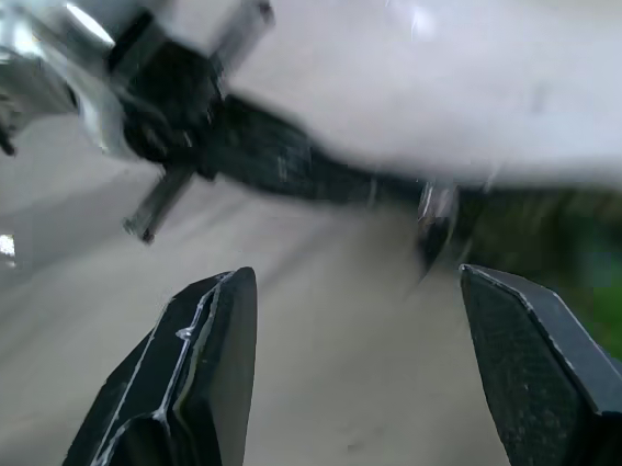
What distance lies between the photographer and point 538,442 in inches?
2.64

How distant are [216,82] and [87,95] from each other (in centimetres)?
5.8

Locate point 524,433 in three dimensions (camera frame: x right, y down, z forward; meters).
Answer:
(0.035, 0.033, 0.071)

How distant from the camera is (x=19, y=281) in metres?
0.310

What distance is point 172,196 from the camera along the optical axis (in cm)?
23.6

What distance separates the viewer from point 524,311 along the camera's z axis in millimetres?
73

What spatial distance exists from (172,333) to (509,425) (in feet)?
0.198

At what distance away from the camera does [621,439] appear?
0.186ft

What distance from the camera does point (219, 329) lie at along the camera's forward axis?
70 millimetres

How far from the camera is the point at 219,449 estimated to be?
0.064 meters

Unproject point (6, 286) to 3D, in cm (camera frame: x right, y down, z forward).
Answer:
(-22.2, 3.9, 31.0)

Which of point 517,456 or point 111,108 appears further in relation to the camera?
point 111,108

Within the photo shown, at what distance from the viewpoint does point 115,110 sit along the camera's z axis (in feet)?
0.629

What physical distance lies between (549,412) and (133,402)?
0.198ft

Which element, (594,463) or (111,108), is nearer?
(594,463)

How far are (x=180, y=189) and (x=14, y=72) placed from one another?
100mm

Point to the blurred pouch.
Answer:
(570, 247)
